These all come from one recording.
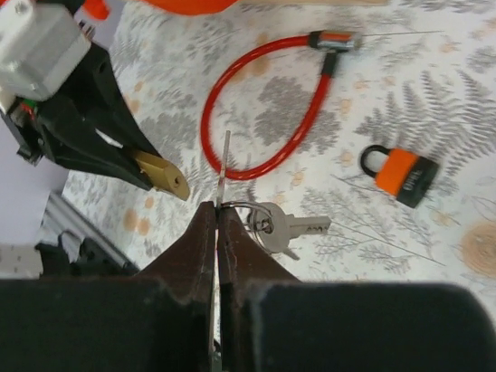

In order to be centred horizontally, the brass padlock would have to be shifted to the right.
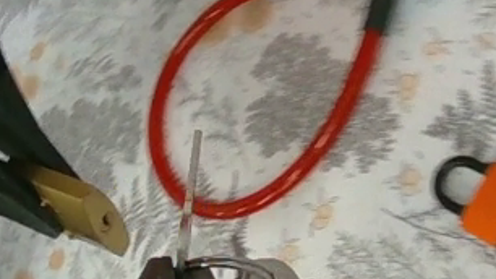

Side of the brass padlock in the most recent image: left.
